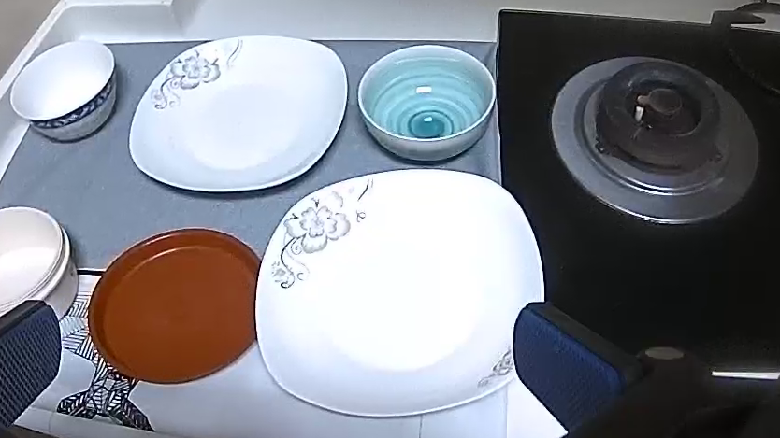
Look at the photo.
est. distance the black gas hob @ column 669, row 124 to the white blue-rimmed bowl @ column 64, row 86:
59 centimeters.
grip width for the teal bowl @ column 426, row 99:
12 centimeters.
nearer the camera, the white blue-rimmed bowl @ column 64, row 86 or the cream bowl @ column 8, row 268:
The cream bowl.
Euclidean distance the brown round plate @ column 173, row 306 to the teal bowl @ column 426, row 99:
30 centimeters.
